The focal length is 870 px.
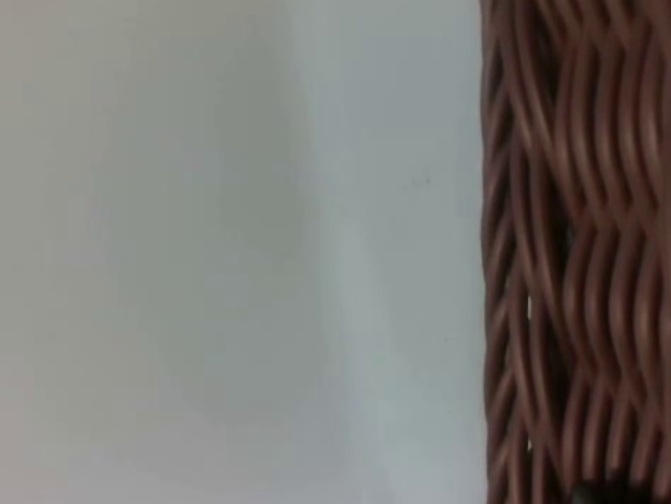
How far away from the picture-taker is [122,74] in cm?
38.8

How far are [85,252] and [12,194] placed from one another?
3.7 centimetres

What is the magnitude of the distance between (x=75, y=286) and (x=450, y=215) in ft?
0.63

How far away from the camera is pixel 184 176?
1.291 feet

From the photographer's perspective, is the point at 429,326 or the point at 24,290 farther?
the point at 429,326

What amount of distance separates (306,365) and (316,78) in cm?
13.9

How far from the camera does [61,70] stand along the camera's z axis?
377 mm

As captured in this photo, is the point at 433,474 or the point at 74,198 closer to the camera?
the point at 74,198

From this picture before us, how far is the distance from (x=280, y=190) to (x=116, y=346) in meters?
0.11

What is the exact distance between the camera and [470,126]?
1.510ft

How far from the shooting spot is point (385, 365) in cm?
42.3

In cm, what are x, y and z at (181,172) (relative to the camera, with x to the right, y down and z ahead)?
(-6.9, -3.6, 39.3)

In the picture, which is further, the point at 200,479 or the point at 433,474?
the point at 433,474

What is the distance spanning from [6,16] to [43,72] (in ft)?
0.09

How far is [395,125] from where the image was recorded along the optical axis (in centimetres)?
44.2

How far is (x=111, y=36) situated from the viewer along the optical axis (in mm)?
388

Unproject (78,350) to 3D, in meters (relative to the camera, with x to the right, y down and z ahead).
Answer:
(-0.109, 0.042, 0.365)

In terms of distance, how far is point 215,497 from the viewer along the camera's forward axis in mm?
380

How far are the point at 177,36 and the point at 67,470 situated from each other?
198mm

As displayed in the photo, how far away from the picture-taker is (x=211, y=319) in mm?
390

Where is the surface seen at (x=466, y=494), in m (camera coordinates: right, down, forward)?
(0.066, 0.122, 0.431)
